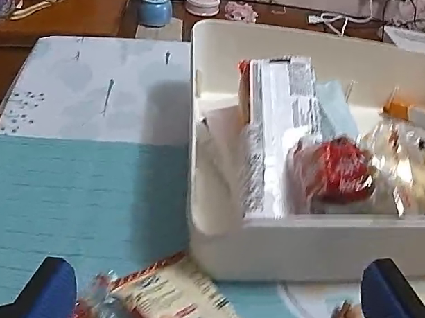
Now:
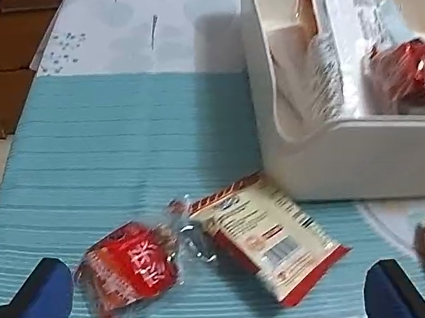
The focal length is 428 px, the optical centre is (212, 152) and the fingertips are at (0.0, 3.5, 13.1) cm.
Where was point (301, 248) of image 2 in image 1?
out of view
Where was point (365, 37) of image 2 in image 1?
[296, 127]
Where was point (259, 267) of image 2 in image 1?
out of view
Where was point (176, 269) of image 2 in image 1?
out of view
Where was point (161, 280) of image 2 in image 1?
out of view
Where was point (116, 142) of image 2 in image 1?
[58, 209]
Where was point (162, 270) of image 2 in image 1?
out of view
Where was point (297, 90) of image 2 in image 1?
[230, 173]
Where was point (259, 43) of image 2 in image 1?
[191, 130]
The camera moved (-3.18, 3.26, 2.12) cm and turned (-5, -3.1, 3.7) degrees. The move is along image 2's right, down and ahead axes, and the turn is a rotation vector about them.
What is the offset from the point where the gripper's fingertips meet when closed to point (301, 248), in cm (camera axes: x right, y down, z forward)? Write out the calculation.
Match in image 1: out of view, so can't triangulate
Depth by eye ≈ 24.2 cm
Right of the camera ≈ 5.2 cm
Down from the camera ≈ 5.6 cm
From the fingertips = (right, down, depth) − fingertips = (5.2, 5.6, 24.2) − (0.0, 3.5, 13.1) = (5.2, 2.1, 11.1) cm
Would closing now pinch that exact spot? no
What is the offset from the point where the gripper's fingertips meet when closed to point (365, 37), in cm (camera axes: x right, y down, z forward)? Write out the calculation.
Match in image 1: (296, 127)
Lens distortion: too large to triangulate
Depth by eye ≈ 27.5 cm
Right of the camera ≈ 10.5 cm
Down from the camera ≈ -7.9 cm
From the fingertips = (right, down, depth) − fingertips = (10.5, -7.9, 27.5) − (0.0, 3.5, 13.1) = (10.5, -11.4, 14.4) cm
Would closing now pinch that exact spot? no
